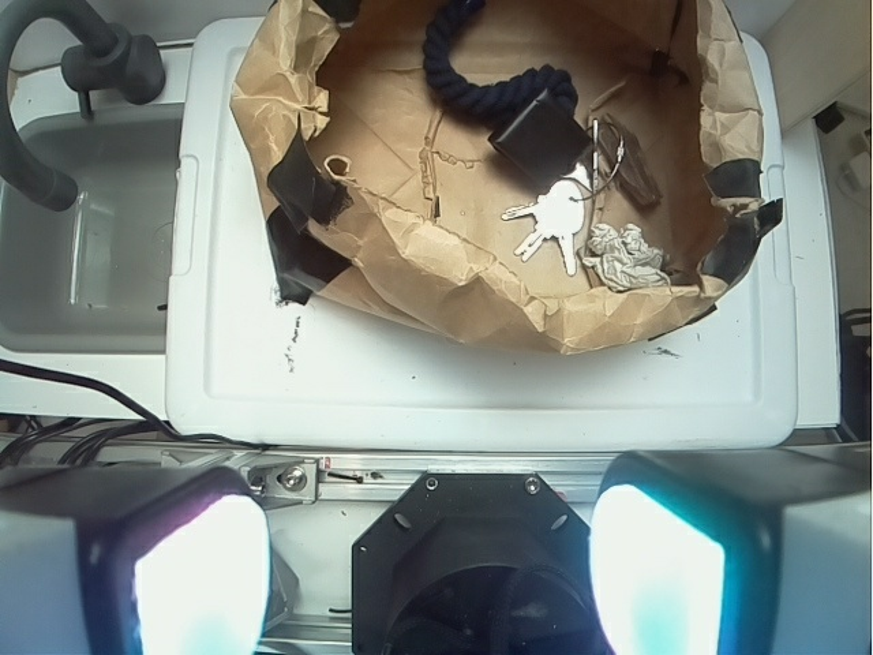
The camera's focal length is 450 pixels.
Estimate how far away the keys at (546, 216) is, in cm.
29.6
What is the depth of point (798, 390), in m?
0.285
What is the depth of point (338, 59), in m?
0.299
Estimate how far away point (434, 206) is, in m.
0.300
